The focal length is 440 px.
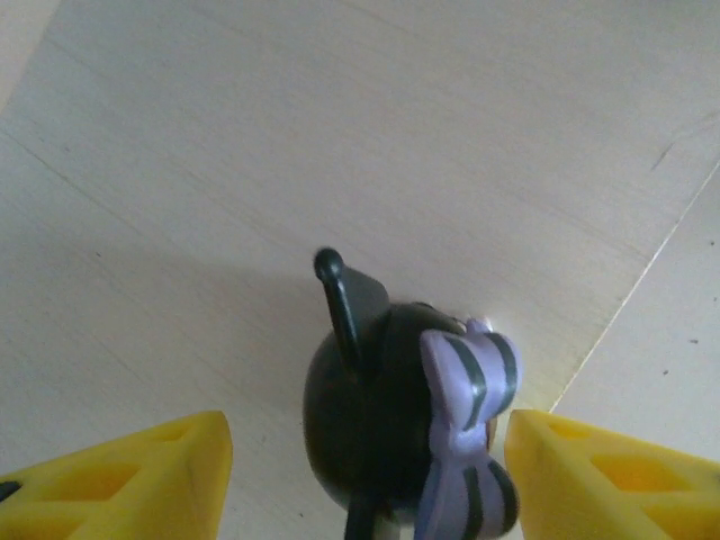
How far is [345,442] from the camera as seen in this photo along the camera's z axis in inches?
2.95

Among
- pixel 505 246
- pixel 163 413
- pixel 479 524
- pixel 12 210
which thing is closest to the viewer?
pixel 479 524

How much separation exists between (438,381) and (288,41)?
108 mm

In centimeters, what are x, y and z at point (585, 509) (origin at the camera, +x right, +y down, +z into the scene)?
(3.2, 3.4, 6.2)

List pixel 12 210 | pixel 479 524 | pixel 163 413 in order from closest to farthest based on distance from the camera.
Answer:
pixel 479 524 < pixel 163 413 < pixel 12 210

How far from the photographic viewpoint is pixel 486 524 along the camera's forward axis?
60 mm

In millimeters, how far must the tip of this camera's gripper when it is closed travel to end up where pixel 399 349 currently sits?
29

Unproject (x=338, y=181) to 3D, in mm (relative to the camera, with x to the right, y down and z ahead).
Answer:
(-6, -23, 118)

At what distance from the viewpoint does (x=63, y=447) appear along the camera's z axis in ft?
0.445

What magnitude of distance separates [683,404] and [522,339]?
89mm

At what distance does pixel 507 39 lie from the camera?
0.109 m

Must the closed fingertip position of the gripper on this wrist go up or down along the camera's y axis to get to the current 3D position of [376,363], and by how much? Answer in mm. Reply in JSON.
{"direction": "up", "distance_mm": 19}

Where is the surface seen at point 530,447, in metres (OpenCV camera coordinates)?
(0.031, 0.033, 0.081)

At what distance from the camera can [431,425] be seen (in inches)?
2.53

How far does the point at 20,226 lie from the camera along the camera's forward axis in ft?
0.486

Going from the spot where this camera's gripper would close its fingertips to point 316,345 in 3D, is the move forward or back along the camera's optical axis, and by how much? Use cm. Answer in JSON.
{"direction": "forward", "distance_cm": 2.2}

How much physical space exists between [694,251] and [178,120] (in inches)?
6.90

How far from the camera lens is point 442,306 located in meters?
0.108

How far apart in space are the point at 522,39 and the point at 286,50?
0.210ft

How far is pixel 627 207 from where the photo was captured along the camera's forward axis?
0.324 ft

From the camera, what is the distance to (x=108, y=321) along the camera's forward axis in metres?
0.135

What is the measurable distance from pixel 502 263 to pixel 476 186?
20 millimetres

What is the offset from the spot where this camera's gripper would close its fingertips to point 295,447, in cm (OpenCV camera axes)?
(-1.9, 1.2, 2.2)

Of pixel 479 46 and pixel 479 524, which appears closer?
pixel 479 524

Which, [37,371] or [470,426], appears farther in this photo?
[37,371]

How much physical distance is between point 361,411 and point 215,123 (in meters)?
0.098

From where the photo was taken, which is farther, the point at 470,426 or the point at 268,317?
the point at 268,317
